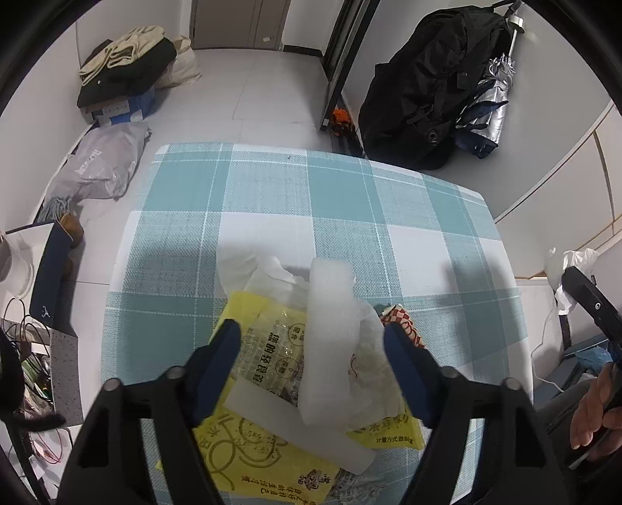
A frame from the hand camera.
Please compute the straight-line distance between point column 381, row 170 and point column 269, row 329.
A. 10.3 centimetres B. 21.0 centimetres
B
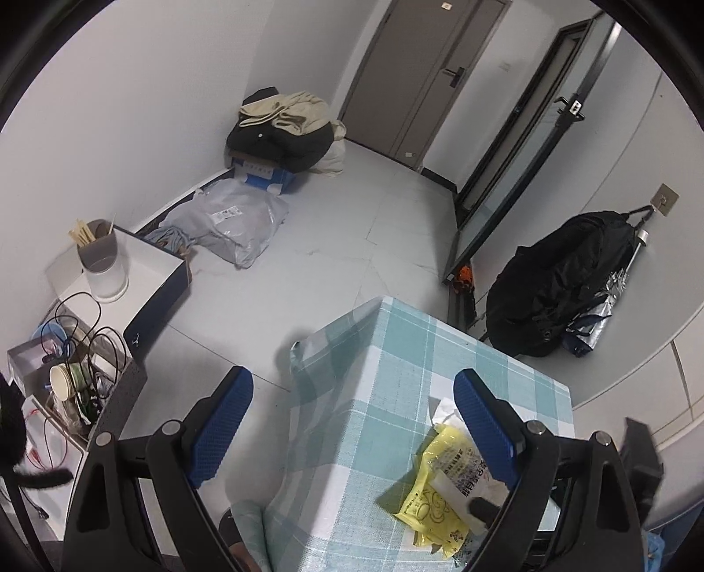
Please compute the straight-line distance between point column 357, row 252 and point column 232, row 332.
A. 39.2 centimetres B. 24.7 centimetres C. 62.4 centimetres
C
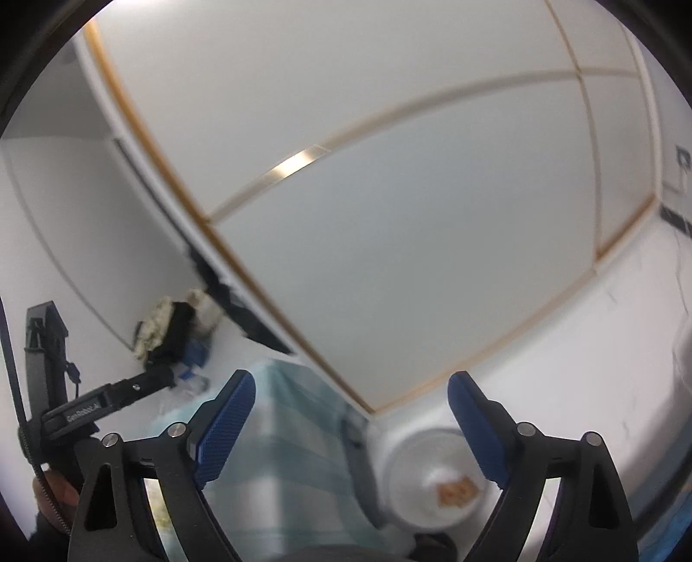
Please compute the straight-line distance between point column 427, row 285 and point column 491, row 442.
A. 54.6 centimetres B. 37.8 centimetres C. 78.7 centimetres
B
